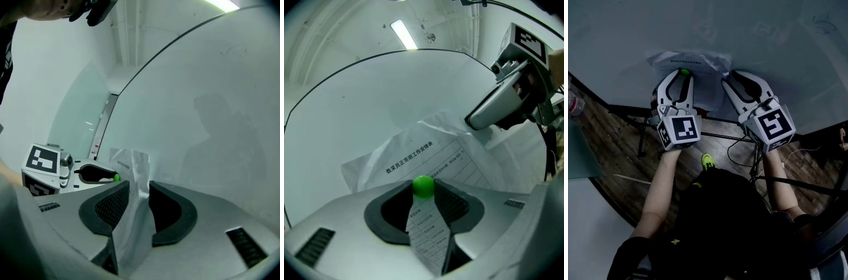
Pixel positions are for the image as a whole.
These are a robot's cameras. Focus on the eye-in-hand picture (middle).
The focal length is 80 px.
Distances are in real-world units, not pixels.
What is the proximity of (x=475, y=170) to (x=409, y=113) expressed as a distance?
0.149 metres

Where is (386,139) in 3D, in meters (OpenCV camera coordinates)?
(-0.058, -0.001, 0.121)

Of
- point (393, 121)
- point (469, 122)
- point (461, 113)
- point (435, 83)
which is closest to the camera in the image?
point (469, 122)

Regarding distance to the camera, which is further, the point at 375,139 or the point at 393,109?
the point at 393,109

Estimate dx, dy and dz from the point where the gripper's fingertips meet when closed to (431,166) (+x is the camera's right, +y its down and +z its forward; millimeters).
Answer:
(4, -15, 3)

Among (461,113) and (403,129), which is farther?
(461,113)

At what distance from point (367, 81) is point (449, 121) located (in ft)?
0.780

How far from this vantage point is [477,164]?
0.398 ft

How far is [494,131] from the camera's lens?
15.5cm

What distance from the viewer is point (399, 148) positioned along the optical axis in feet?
0.384

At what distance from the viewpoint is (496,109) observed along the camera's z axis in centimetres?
8.0

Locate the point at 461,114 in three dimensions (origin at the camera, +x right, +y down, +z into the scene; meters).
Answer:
(0.077, -0.053, 0.157)

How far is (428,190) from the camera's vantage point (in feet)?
0.367

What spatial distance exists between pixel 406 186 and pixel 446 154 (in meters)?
0.073

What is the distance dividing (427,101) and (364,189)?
18.5 cm

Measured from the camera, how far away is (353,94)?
149 millimetres

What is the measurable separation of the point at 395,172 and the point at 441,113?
0.421 ft

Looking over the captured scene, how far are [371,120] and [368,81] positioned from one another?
143 mm

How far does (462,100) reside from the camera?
0.174 metres

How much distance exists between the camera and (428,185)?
0.113 metres

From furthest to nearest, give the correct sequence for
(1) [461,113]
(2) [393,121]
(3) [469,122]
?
(1) [461,113]
(2) [393,121]
(3) [469,122]

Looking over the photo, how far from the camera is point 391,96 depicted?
0.155m

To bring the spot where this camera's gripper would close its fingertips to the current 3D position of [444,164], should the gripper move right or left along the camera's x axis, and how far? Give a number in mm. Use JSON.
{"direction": "right", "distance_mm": 24}

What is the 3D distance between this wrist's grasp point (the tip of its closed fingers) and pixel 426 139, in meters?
0.056

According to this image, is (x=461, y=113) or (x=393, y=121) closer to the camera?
(x=393, y=121)

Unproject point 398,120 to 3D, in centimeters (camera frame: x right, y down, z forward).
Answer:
(-4.3, -3.4, 13.5)

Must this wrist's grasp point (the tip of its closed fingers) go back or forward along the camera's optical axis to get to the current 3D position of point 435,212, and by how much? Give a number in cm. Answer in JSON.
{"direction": "back", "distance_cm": 2.0}
